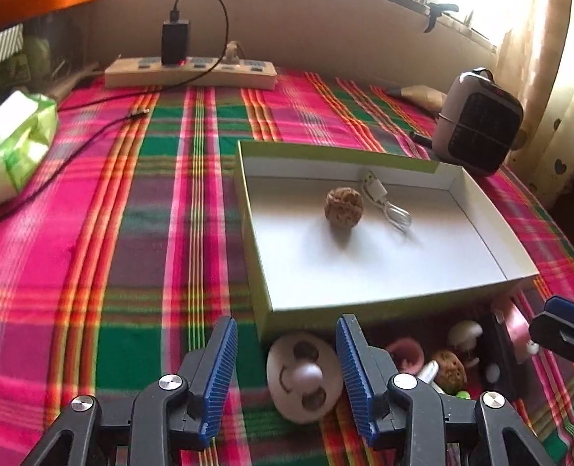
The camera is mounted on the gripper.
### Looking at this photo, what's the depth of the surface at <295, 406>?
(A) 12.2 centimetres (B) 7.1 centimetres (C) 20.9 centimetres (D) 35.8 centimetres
(A)

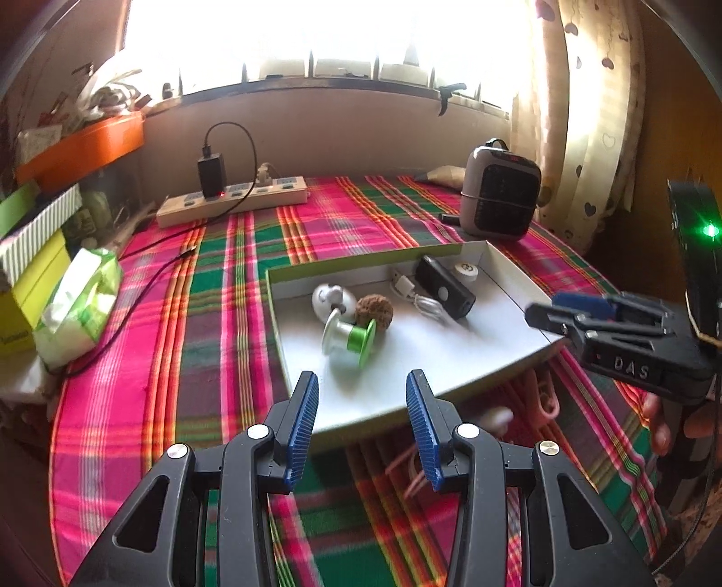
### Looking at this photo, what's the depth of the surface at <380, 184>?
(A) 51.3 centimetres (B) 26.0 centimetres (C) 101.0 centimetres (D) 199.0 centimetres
(A)

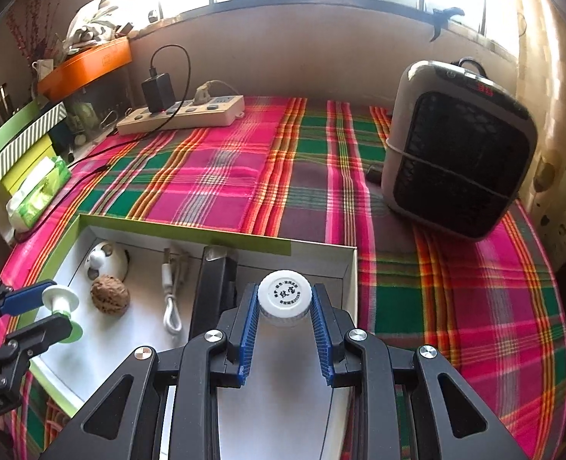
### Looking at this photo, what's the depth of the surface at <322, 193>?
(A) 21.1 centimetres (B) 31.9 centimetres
(A)

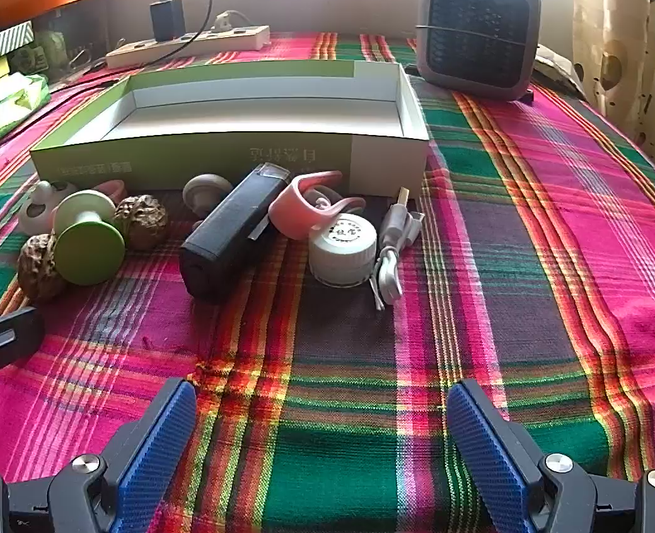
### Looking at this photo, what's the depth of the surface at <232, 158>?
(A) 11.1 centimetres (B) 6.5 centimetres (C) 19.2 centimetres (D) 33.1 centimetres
(C)

